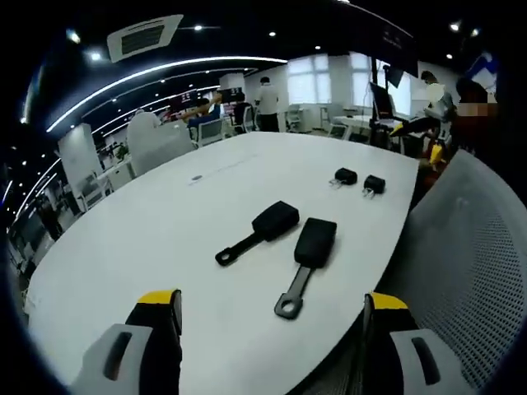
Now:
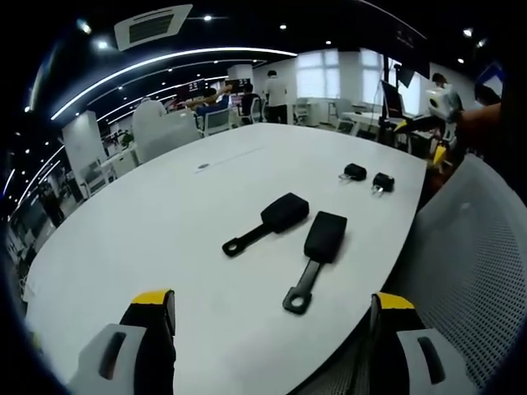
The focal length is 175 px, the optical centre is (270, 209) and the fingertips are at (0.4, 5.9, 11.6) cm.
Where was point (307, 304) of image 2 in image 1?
[298, 310]
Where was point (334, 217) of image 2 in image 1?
[324, 223]
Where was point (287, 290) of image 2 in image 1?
[279, 297]
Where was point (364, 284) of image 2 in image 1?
[355, 286]
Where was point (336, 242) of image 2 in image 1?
[326, 247]
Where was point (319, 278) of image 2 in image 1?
[309, 283]
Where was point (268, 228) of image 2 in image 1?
[260, 236]
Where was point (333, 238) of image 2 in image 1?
[322, 243]
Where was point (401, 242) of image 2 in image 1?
[394, 242]
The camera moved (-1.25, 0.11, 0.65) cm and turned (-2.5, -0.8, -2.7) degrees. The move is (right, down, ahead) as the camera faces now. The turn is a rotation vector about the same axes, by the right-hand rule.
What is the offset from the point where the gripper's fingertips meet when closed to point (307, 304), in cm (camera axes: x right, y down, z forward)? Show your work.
In image 1: (298, 310)
Lens distortion: too large to triangulate
Depth by eye ≈ 18.0 cm
Right of the camera ≈ 4.4 cm
Down from the camera ≈ 11.3 cm
From the fingertips = (right, down, depth) − fingertips = (4.4, 11.3, 18.0) − (0.4, 5.9, 11.6) = (4.0, 5.4, 6.4) cm
Is that point where the fingertips would close? no
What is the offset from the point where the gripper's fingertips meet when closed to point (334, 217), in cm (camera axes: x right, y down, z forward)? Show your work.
In image 1: (324, 223)
Lens distortion: small
Corrected for the turn = (324, 223) rotated by (2.5, 0.8, 2.7) degrees = (326, 218)
Parallax in x = 326 − 334 = -8 px, too small to triangulate
Depth by eye ≈ 25.3 cm
Right of the camera ≈ 9.8 cm
Down from the camera ≈ 1.3 cm
From the fingertips = (right, down, depth) − fingertips = (9.8, 1.3, 25.3) − (0.4, 5.9, 11.6) = (9.4, -4.6, 13.7) cm
Is that point where the fingertips would close? no
